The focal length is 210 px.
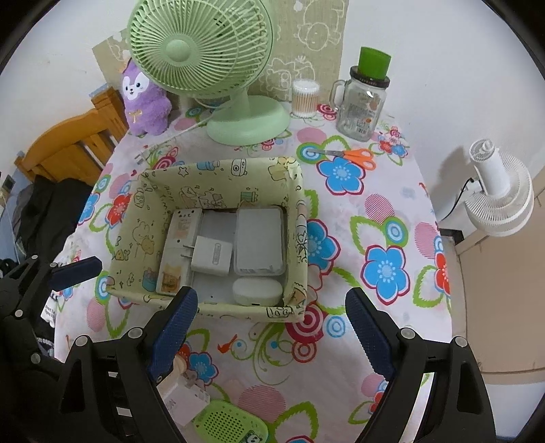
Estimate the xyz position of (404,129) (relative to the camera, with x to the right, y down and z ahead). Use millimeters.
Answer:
(378, -292, 451)

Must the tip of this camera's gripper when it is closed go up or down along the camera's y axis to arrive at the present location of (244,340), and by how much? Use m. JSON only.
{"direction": "down", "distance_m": 0.092}

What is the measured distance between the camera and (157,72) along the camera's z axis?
0.671ft

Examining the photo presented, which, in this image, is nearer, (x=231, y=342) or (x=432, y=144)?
(x=231, y=342)

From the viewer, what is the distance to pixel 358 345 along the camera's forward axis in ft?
0.710

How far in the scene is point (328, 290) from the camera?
0.248 metres

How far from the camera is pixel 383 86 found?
9.59 inches

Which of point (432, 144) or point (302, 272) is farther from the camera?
point (432, 144)

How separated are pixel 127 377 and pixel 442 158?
2.739 feet

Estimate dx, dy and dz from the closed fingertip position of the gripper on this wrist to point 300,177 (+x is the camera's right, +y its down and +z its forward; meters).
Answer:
(0.029, -0.092, 0.073)

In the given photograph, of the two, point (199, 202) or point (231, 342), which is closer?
point (231, 342)

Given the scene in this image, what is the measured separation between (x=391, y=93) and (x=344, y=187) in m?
0.326

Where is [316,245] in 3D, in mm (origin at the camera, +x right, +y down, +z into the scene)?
(61, 16, 275)

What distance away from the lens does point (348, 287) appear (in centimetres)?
24.9

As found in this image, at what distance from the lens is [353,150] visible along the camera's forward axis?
0.352 meters

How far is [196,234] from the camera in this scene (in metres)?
0.260

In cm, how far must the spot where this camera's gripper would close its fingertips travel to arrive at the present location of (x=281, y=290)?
9.4

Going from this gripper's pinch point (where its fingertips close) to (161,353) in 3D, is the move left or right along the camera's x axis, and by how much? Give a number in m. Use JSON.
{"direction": "left", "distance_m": 0.046}

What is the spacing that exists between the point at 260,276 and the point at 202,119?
388 mm

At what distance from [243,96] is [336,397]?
19.41 inches

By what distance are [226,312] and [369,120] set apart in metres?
0.372

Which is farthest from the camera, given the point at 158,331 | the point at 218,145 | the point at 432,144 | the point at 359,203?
the point at 432,144

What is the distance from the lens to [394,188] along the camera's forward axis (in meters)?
0.312

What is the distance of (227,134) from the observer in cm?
36.2

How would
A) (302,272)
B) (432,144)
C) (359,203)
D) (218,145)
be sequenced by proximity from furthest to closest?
(432,144), (218,145), (359,203), (302,272)

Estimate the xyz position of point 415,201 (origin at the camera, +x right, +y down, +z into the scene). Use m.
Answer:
(0.251, -0.055, 0.300)

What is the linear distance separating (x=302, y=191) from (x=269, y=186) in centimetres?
5.7
